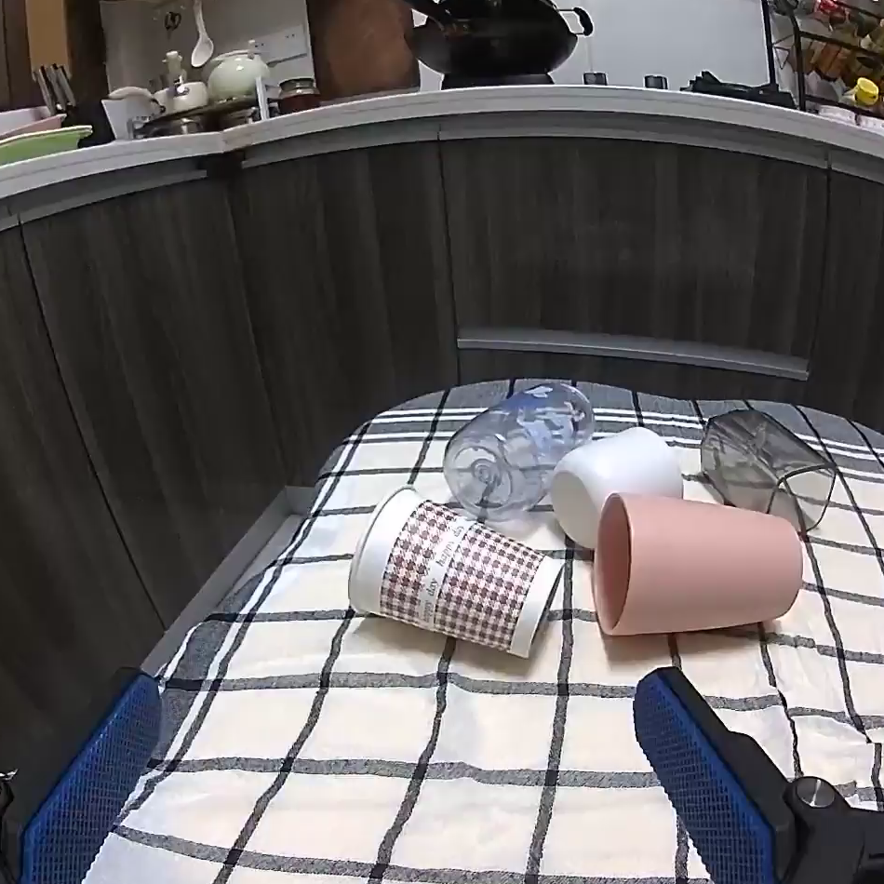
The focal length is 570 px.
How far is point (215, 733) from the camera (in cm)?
25.9
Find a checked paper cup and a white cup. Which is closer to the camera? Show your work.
Checked paper cup: at (432, 569), depth ≈ 26.9 cm
White cup: at (634, 463), depth ≈ 31.8 cm
Compare the depths: 26.9 < 31.8
Closer to the camera: checked paper cup
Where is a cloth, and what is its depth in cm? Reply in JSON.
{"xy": [391, 854], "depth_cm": 20.1}
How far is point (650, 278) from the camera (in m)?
0.748
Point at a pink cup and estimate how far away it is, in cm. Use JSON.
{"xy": [675, 565], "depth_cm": 24.6}
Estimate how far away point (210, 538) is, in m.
0.977
